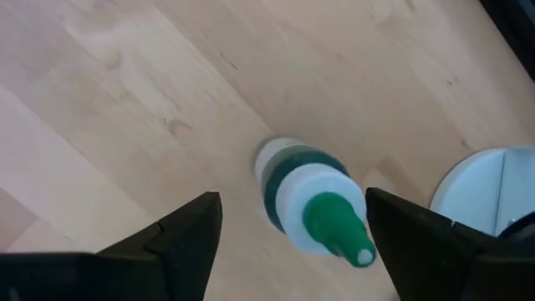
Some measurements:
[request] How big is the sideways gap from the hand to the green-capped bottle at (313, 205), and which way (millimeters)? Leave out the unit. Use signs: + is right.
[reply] 5
